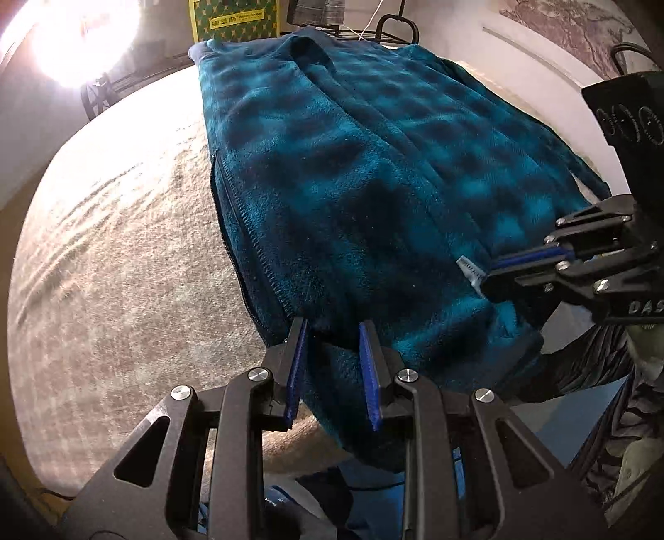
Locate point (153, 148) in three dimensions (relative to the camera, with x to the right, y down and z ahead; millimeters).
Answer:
(-205, -132, 221)

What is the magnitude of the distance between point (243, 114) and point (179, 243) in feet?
0.398

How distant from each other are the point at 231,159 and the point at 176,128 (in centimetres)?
16.3

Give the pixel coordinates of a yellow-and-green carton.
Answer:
(234,20)

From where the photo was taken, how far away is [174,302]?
0.144 m

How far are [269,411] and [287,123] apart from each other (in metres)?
0.191

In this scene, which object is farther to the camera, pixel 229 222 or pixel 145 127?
pixel 145 127

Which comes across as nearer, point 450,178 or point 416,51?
point 450,178

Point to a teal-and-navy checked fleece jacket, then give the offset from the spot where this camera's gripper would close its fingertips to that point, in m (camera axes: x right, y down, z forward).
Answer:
(373, 175), offset (0.027, -0.089, 0.019)

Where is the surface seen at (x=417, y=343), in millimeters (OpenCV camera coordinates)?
(43, 40, 118)

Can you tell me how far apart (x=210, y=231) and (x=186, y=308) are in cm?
5.8

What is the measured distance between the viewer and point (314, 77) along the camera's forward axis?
0.235m

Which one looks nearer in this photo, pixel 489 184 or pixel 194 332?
pixel 194 332

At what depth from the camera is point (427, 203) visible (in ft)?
0.479

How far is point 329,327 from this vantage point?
120 mm

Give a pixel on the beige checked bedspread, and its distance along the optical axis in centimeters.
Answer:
(116, 249), 15.7 centimeters

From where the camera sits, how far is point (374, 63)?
309 mm

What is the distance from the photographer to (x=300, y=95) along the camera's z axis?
199mm

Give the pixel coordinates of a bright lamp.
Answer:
(83,42)

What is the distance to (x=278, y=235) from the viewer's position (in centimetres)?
13.6

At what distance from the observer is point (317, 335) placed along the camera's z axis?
119 mm
